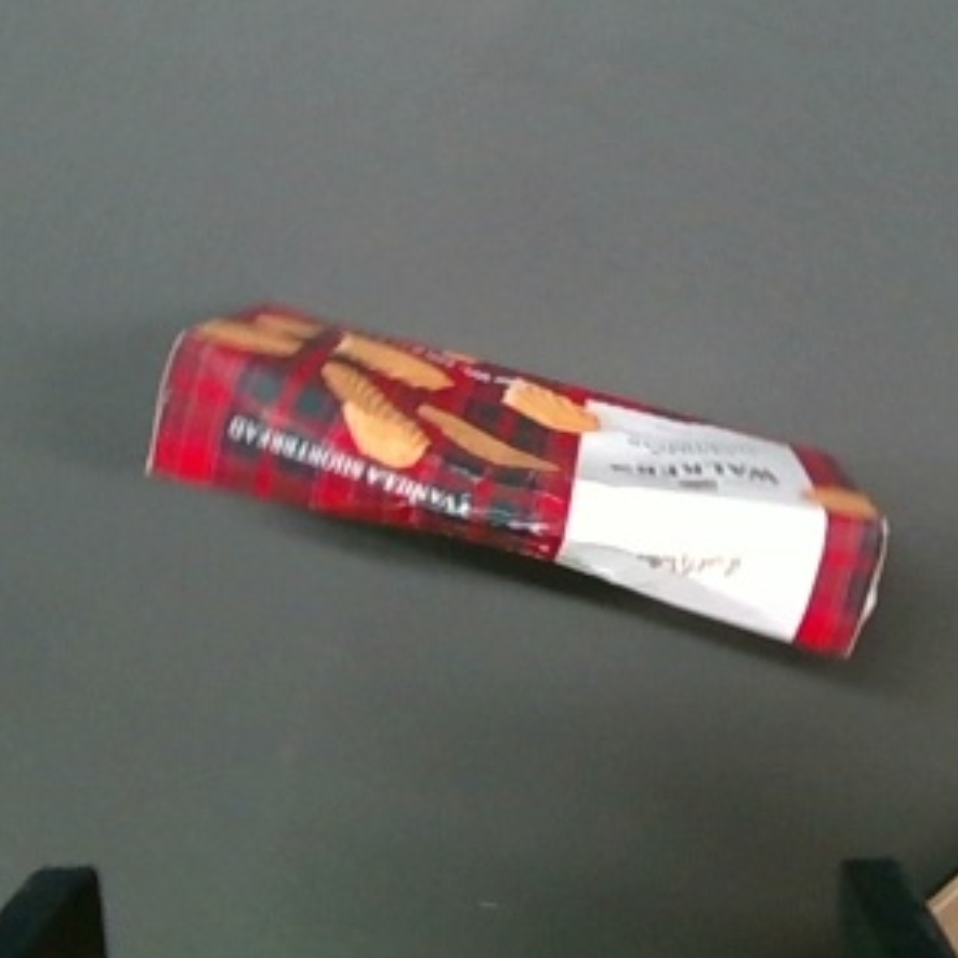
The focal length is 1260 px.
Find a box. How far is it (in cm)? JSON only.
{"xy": [511, 475], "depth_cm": 35.7}
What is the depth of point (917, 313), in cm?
44.3
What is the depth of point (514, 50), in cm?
43.1
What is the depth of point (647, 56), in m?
0.430
